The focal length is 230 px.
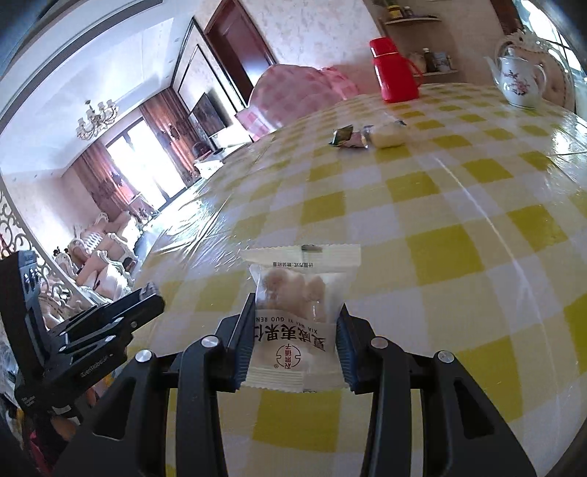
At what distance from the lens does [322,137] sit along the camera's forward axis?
1.742ft

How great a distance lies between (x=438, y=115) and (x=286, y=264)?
0.523 meters

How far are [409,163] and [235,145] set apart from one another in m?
3.652

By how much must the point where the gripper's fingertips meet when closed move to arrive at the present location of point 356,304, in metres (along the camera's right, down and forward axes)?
(0.045, 0.009, 0.032)

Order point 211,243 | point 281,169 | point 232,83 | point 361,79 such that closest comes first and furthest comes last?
point 211,243
point 281,169
point 361,79
point 232,83

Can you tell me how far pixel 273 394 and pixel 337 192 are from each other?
247 millimetres

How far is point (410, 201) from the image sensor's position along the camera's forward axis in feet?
0.715

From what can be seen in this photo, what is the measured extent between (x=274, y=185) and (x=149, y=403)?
38.9 centimetres

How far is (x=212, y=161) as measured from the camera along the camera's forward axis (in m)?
3.293

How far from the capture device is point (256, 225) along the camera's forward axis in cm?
31.8

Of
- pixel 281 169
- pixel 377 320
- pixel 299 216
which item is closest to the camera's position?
pixel 377 320

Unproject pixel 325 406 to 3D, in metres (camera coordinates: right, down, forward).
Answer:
(0.019, 0.101, 0.113)

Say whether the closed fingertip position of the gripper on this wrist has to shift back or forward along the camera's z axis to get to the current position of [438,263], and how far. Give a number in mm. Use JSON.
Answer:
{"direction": "forward", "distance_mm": 23}

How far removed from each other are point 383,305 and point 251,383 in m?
0.104

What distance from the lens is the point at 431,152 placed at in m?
0.273

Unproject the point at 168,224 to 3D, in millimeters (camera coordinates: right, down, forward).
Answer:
(-350, -52, 557)

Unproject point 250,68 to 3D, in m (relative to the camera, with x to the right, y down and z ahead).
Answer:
(-0.485, -1.905, 1.884)

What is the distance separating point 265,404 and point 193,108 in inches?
186.46

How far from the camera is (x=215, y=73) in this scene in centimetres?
219.6

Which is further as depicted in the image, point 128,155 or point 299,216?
point 128,155

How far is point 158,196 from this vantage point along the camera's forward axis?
4416mm

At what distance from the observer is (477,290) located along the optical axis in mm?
119

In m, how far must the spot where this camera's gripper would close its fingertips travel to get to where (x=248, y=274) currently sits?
0.125

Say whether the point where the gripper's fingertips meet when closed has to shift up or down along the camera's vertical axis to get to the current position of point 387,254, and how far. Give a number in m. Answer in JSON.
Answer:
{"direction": "up", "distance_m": 0.027}

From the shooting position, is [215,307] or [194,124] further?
[194,124]

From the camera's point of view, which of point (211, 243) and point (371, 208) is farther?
point (211, 243)

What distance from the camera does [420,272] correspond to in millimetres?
155
